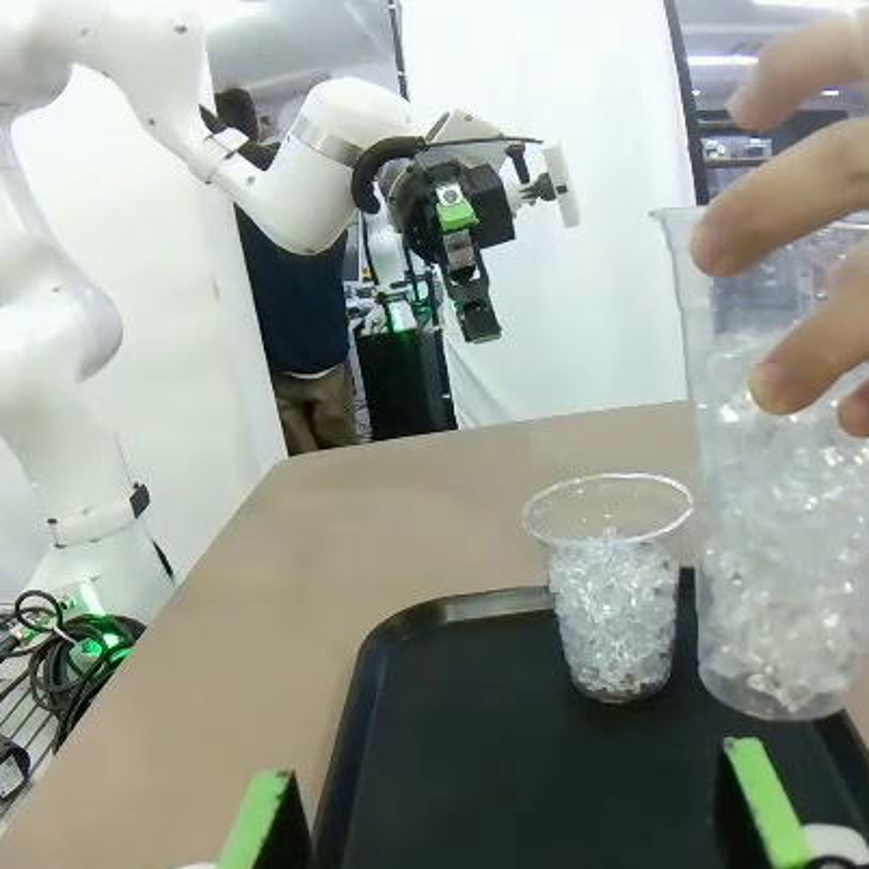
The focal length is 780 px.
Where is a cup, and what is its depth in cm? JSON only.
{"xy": [632, 560], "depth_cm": 37.6}
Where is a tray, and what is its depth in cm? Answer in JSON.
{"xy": [517, 859], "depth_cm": 32.8}
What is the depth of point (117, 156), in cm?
156.5
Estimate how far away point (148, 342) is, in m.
1.736
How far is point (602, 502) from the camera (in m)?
0.428
